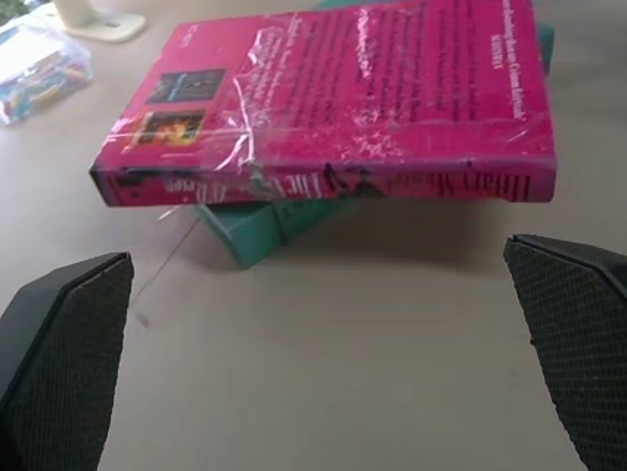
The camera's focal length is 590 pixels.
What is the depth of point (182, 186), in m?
0.291
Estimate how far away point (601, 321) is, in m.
0.077
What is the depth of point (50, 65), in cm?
49.4
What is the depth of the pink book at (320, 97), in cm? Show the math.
Real size ≈ 21.7 cm
Endpoints: (132, 100), (546, 94)
Apparent size = √((546 − 132)² + (100 − 94)²) = 414 px
Depth = focal length × real size ÷ apparent size = 590 × 21.7 ÷ 414 = 30.9 cm
